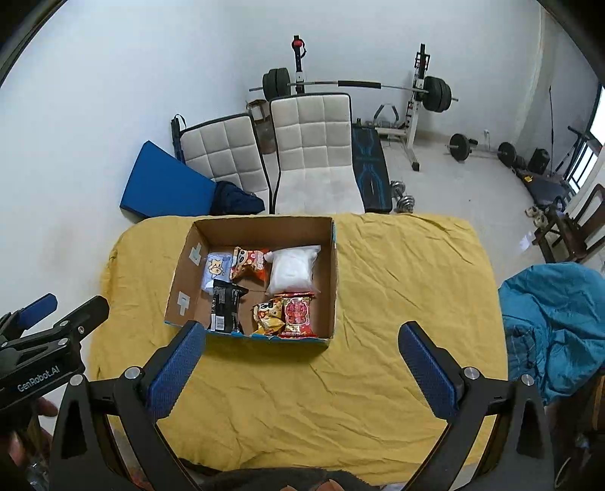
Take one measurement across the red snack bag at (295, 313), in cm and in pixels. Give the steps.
Actual size ≈ 9.0 cm
Edge pixels: (294, 293), (297, 338)
Size in pixels = √((297 − 294)² + (338 − 293)²) = 45 px
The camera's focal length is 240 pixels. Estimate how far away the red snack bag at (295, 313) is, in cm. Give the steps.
Depth = focal length × actual size / size in pixels = 240 × 9.0 / 45 = 48.0 cm
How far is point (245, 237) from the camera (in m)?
0.55
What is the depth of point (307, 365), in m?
0.43
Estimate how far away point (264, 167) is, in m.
1.06
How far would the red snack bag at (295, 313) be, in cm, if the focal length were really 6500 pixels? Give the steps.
Depth = focal length × actual size / size in pixels = 6500 × 9.0 / 45 = 1300.0 cm
